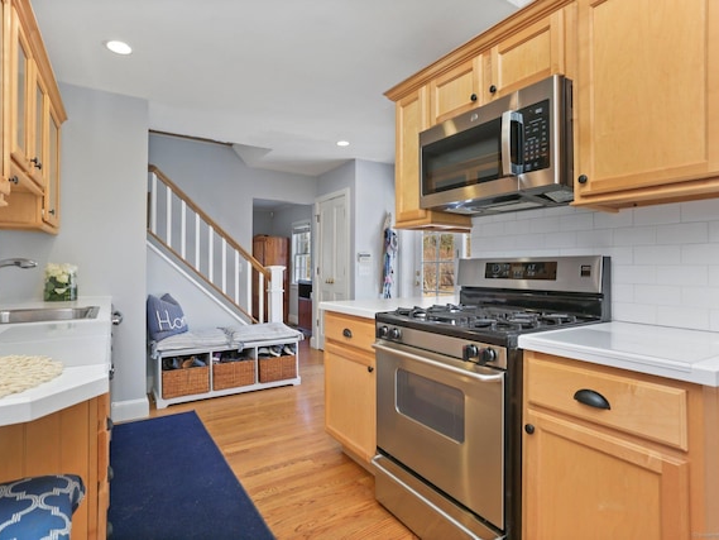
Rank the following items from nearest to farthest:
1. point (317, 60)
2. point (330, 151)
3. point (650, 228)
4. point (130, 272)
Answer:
point (650, 228), point (317, 60), point (130, 272), point (330, 151)

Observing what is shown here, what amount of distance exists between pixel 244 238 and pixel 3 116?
12.8ft

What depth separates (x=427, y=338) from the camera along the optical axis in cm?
170

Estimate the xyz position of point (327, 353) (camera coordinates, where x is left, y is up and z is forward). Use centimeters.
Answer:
(20, -52, 253)

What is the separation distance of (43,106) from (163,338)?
195 centimetres

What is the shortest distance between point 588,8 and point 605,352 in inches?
49.4

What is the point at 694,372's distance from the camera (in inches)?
38.9

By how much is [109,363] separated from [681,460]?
1514 millimetres

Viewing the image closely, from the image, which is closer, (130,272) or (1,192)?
(1,192)

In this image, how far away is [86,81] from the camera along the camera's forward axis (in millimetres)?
2815

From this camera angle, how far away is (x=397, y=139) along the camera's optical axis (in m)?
2.45

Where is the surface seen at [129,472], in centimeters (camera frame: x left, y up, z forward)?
(128, -112, 224)

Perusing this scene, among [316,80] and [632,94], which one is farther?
[316,80]

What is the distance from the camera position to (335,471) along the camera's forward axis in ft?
7.55

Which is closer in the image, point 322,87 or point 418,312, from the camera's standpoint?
point 418,312

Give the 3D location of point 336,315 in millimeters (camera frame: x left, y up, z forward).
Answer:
(138, -275, 2452)

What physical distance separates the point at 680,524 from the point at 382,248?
413cm

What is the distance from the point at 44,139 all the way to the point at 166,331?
1.79 m

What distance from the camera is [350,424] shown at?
2.30 metres

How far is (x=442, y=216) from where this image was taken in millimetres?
2312

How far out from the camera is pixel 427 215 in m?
2.23

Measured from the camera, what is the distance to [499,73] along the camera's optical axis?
71.6 inches

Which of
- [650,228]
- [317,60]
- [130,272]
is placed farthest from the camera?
[130,272]
